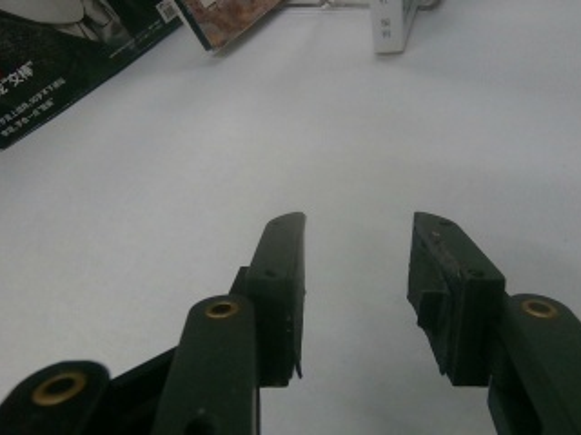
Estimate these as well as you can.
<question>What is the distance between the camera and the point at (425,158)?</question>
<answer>6.6 inches from the camera.</answer>
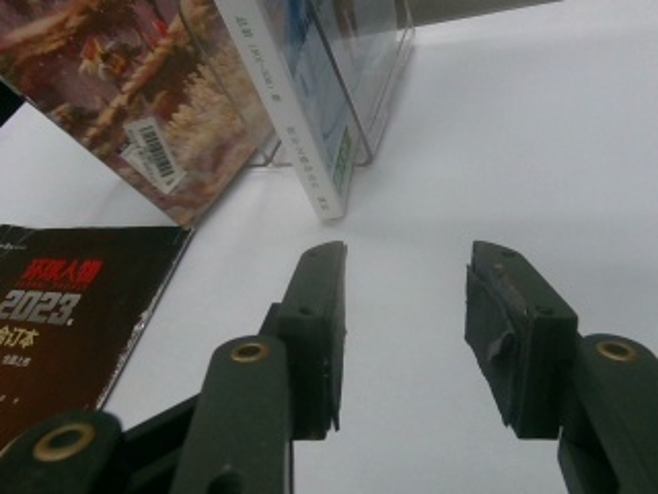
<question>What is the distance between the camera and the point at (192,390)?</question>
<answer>9.4 inches from the camera.</answer>
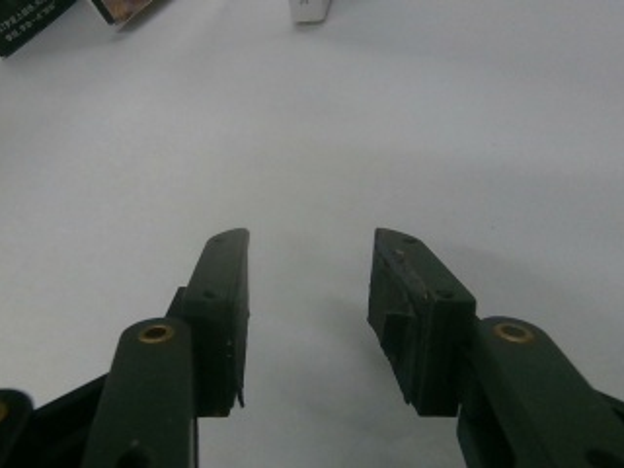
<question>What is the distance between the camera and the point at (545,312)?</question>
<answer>4.7 inches from the camera.</answer>
